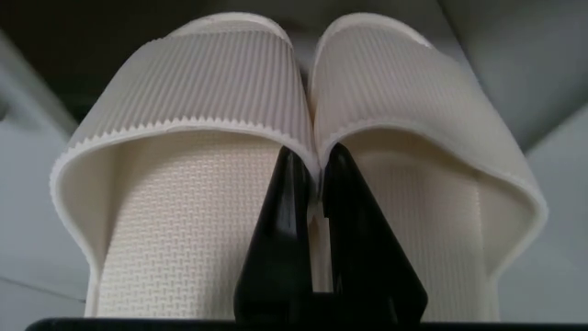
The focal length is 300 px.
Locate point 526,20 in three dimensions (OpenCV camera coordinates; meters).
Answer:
(0.159, -0.097, 0.204)

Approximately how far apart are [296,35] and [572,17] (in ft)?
0.593

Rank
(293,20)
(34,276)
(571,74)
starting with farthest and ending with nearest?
1. (34,276)
2. (293,20)
3. (571,74)

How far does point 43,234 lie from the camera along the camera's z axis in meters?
0.292

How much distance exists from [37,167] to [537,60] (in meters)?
0.331

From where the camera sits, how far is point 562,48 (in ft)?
0.572

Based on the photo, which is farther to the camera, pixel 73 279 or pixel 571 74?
pixel 73 279

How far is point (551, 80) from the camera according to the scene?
18.0 cm

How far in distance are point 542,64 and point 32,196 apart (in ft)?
1.201

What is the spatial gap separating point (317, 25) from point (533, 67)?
16.2 centimetres

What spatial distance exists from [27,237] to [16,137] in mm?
188

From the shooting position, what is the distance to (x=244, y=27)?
0.170 meters

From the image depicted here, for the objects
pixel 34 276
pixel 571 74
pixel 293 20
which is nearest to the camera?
pixel 571 74

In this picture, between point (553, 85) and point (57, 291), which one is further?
point (57, 291)

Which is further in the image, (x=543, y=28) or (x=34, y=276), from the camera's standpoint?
(x=34, y=276)

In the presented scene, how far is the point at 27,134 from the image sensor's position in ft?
0.546

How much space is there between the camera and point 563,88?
0.170 meters

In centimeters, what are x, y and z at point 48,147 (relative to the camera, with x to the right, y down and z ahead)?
(-14.4, -0.9, 17.6)

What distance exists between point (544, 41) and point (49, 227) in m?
0.418

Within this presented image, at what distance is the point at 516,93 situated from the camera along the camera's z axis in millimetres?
211

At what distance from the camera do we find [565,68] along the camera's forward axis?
17.0cm

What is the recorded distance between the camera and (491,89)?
0.782ft

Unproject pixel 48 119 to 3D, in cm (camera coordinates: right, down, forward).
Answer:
(-12.8, -2.3, 15.6)
